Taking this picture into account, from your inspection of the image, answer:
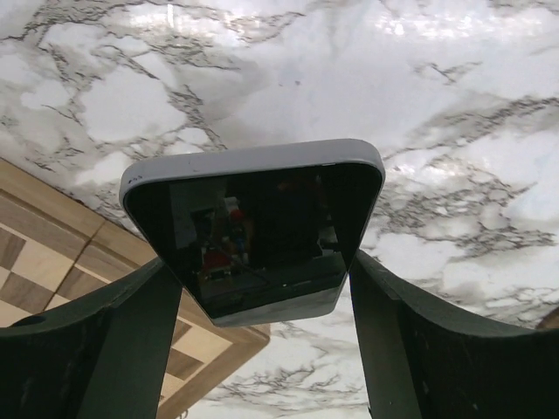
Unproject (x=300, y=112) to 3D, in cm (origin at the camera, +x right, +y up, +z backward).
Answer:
(1.1, 5.7, -19.1)

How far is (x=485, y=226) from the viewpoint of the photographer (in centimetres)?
23.1

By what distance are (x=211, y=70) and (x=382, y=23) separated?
9.0cm

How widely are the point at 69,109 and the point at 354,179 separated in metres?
0.178

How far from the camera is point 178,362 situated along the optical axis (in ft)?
0.878

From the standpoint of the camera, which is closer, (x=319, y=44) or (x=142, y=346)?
(x=142, y=346)

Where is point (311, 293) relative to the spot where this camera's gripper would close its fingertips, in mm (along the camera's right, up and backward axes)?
(20, -19, -13)

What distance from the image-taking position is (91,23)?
0.552 ft

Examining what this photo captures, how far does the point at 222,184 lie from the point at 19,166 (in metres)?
0.189

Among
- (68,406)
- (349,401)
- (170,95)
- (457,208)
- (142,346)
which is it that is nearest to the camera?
(68,406)

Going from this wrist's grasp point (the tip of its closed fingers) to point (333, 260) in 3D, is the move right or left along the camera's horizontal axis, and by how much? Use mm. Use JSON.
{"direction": "right", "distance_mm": 26}

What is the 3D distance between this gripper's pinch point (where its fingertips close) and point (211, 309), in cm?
4.1

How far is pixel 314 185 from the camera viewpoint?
0.300ft

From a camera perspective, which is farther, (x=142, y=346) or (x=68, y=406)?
(x=142, y=346)

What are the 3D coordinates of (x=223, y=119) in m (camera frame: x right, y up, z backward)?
(-0.033, 0.053, -0.193)

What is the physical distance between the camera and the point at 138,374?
0.322 ft

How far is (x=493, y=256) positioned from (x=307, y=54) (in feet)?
0.632

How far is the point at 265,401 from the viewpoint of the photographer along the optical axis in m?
0.340

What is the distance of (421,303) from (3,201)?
0.222m

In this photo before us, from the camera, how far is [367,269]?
0.386 feet

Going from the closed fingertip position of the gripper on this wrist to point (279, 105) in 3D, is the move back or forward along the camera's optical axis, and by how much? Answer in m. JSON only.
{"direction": "forward", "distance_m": 0.040}

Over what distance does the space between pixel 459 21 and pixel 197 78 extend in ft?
0.447

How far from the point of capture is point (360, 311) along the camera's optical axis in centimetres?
12.6

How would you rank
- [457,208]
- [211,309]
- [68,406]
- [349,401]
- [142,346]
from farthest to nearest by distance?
[349,401] → [457,208] → [211,309] → [142,346] → [68,406]

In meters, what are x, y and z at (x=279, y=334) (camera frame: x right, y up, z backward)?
(-0.002, -0.102, -0.288)

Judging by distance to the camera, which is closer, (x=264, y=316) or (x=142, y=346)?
(x=142, y=346)

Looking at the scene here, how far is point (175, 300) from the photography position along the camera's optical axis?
132mm
